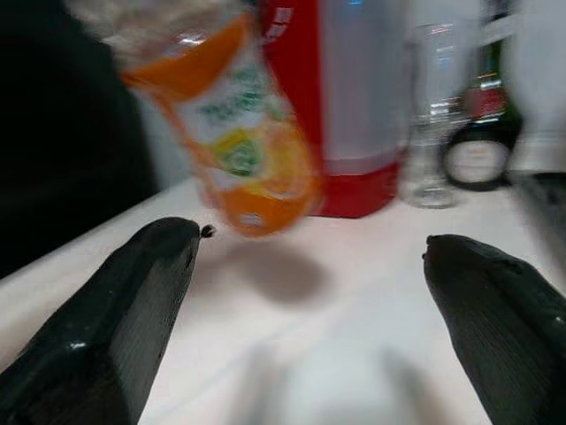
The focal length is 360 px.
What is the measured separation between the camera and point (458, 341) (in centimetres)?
8.6

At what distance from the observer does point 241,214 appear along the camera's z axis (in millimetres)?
195

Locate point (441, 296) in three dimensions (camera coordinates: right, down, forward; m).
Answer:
(0.042, 0.024, 0.094)

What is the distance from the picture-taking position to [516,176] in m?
0.452

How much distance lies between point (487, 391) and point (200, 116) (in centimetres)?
14.6

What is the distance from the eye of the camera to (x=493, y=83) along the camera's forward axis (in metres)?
0.413

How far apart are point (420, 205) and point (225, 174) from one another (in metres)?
0.313

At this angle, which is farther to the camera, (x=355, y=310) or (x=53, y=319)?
(x=355, y=310)

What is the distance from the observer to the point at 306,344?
0.239 meters

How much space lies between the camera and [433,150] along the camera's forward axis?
1.408ft

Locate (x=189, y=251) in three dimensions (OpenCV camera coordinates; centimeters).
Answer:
(-2.5, 1.2, 9.7)

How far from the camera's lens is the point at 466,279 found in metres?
0.081

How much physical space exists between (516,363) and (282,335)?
199 millimetres

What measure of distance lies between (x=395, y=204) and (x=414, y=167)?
0.077 meters

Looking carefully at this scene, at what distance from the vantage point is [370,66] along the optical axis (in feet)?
1.194

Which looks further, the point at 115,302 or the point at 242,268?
the point at 242,268

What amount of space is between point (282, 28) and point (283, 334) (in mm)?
286

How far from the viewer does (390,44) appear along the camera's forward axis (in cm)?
36.8

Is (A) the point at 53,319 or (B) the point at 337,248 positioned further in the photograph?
(B) the point at 337,248

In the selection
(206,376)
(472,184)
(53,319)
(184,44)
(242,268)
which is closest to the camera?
(53,319)

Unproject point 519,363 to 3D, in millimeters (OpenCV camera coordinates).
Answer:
(43, 28, 64)

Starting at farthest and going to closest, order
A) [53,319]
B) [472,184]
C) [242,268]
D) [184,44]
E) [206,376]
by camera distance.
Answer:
[472,184] → [242,268] → [206,376] → [184,44] → [53,319]

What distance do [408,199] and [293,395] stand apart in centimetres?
30.7
